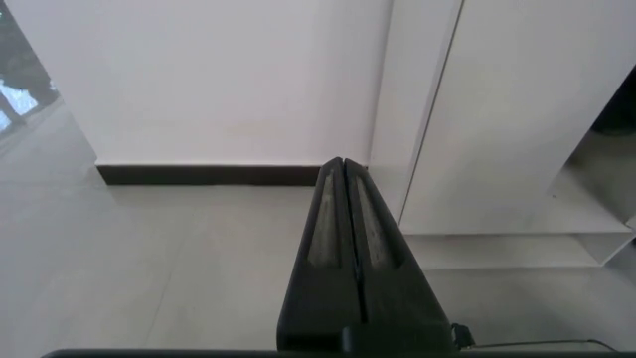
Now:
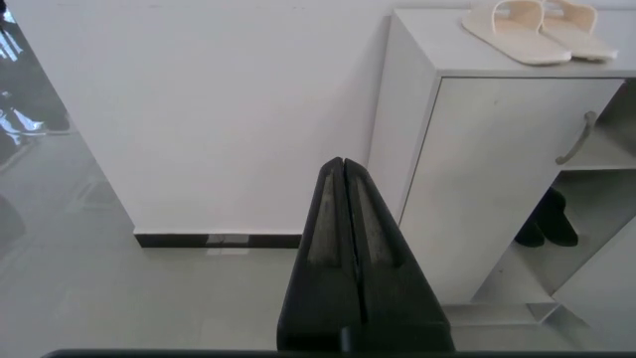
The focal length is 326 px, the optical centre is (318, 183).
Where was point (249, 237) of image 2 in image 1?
[234, 169]
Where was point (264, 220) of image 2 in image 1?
[250, 145]
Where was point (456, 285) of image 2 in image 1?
[496, 203]
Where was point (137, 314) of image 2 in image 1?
[94, 254]
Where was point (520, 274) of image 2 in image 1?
[577, 200]
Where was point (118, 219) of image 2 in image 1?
[84, 155]
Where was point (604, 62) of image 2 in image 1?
out of view
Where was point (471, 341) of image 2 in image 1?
[514, 286]
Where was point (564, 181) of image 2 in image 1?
out of view
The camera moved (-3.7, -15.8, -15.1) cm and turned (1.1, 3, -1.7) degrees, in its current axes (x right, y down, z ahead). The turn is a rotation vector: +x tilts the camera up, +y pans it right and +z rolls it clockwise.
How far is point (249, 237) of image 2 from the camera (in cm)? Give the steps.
Same point in image 1: (234, 169)
Lens distortion: small
Corrected for the turn = (234, 169) rotated by (-1.1, -3, 1.7) degrees = (216, 172)
Shift in y = 172 − 237 = -65 px
Pixels from centre = 172 − 183 = -11 px
Depth = (focal length × move down − pixels from centre × move ahead) ÷ shift = (326 × (-15.8) − (-11) × (-15.1)) ÷ (-65) = (-5150.8 − 166.1) ÷ (-65) = -5316.9 ÷ (-65) = 81.8 cm
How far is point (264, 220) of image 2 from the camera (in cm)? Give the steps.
Same point in image 1: (250, 145)
Lens distortion: small
Corrected for the turn = (250, 145) rotated by (-1.1, -3, 1.7) degrees = (233, 149)
Shift in y = 149 − 220 = -71 px
Pixels from centre = 149 − 183 = -34 px
Depth = (focal length × move down − pixels from centre × move ahead) ÷ shift = (326 × (-15.8) − (-34) × (-15.1)) ÷ (-71) = (-5150.8 − 513.4) ÷ (-71) = -5664.2 ÷ (-71) = 79.8 cm
